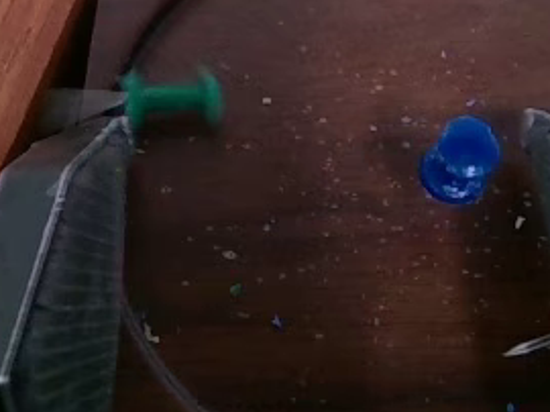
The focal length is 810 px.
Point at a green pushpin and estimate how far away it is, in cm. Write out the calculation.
Location: (174, 98)
Opposite edges: (124, 104), (221, 93)
Apparent span = sqrt((221 - 124)^2 + (104 - 93)^2) = 98 px
True span ≈ 1.4 cm
Depth = focal length * true span / apparent span = 810 * 1.4 / 98 = 11.6 cm
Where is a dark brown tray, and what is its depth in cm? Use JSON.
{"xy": [351, 309], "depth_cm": 10.2}
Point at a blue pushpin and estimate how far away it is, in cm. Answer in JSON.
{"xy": [461, 160], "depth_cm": 10.4}
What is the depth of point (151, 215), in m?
0.107
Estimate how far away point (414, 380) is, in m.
0.097
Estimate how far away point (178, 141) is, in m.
0.112
